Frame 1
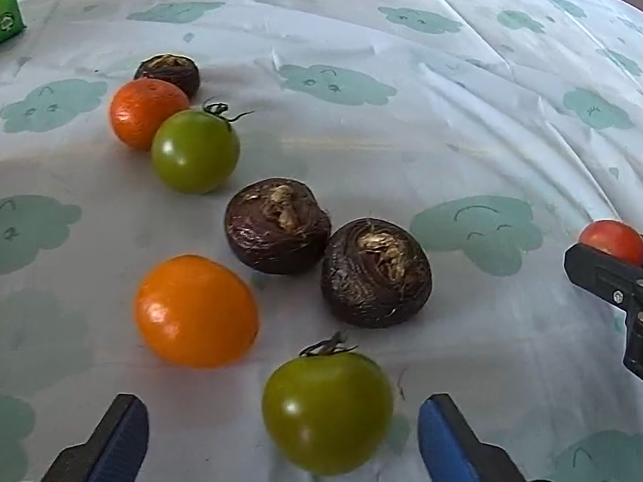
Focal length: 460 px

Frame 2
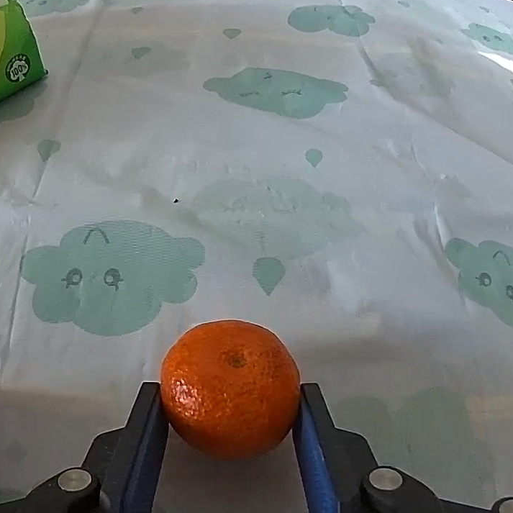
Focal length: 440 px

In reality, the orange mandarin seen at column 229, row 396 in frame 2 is 3.4 centimeters wide.
